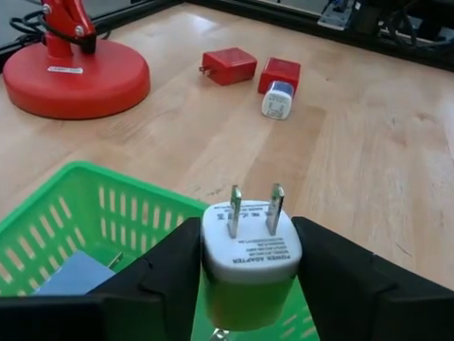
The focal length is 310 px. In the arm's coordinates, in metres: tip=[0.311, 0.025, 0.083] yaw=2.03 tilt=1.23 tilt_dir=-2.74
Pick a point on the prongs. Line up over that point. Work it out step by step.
Prongs: at (235, 212)
Where the gripper would land: (244, 227)
Offset right in the picture ≈ -0.007 m
Offset up in the picture ≈ -0.010 m (measured parallel to the ground, though from here the point appears above the landing spot)
Picture right, in the arm's axes = (cos(yaw), sin(yaw)) = (cos(2.03), sin(2.03)) = (-0.443, 0.896)
Picture up, in the arm's axes = (-sin(yaw), cos(yaw)) = (-0.896, -0.443)
Move = offset right × picture right + offset up × picture up = -0.007 × (-0.443, 0.896) + (-0.010) × (-0.896, -0.443) = (0.012, -0.002) m
Target = tip + move = (0.311, 0.025) + (0.012, -0.002) = (0.323, 0.023) m
Length of the move = √(0.012² + (-0.002)²) = 0.012 m
Lined up before the move (within 0.02 m)? 0.012 < 0.02, so yes
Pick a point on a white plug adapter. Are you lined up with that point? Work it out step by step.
White plug adapter: at (249, 256)
Where the gripper would land: (244, 227)
Offset right in the picture ≈ -0.003 m
Offset up in the picture ≈ -0.022 m
Picture right, in the arm's axes = (cos(yaw), sin(yaw)) = (cos(2.03), sin(2.03)) = (-0.443, 0.896)
Picture up, in the arm's axes = (-sin(yaw), cos(yaw)) = (-0.896, -0.443)
Move = offset right × picture right + offset up × picture up = -0.003 × (-0.443, 0.896) + (-0.022) × (-0.896, -0.443) = (0.021, 0.007) m
Target = tip + move = (0.311, 0.025) + (0.021, 0.007) = (0.332, 0.032) m
Length of the move = √(0.021² + 0.007²) = 0.022 m
Lined up (within 0.02 m)? 0.022 ≥ 0.02, so no
